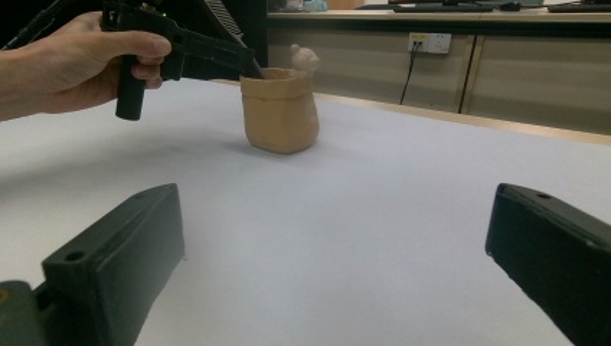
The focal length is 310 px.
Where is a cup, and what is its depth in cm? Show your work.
Pixel: (281, 114)
Edge pixels: (243, 114), (315, 107)
Size in the image = √((315 − 243)² + (114 − 107)²) = 72 px
True size ≈ 7.8 cm
Depth = focal length × true size / size in the image = 310 × 7.8 / 72 = 33.6 cm
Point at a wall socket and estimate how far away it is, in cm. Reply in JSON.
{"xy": [434, 41], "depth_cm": 130.8}
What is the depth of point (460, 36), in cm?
127.4
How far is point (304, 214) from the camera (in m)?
0.245
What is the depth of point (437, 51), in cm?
132.0
